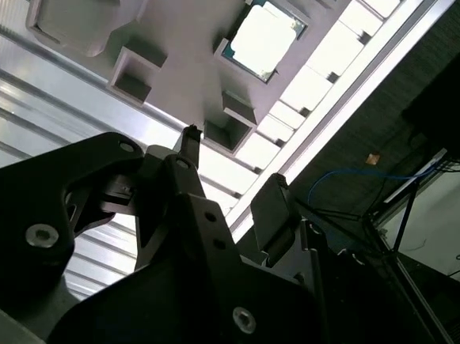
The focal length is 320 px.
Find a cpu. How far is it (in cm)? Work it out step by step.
Location: (262, 40)
Opposite edges: (241, 24), (284, 53)
Span in pixels = sqrt((284 - 241)**2 + (53 - 24)**2) = 52 px
True span ~ 4.3 cm
Depth = focal length * true span / span in pixels = 320 * 4.3 / 52 = 26.5 cm
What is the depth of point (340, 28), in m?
0.265
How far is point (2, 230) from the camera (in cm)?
6.5
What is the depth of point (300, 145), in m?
0.328
